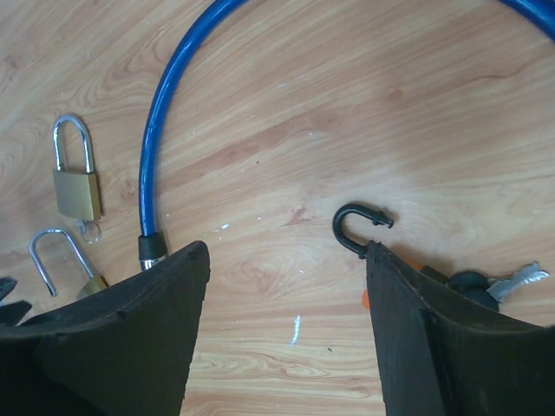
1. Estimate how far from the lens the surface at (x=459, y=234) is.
22.2 cm
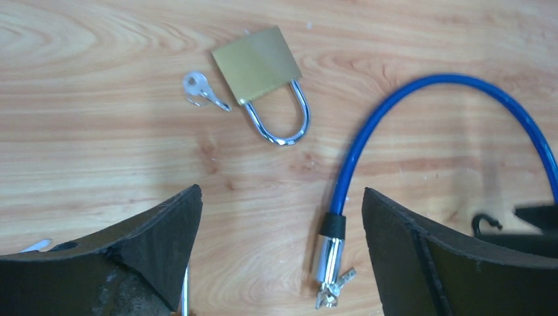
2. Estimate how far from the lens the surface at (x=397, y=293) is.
10.4 cm
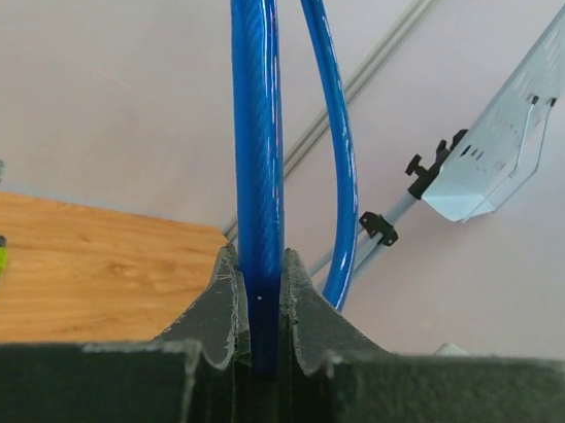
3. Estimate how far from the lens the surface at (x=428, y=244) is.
83.2 cm
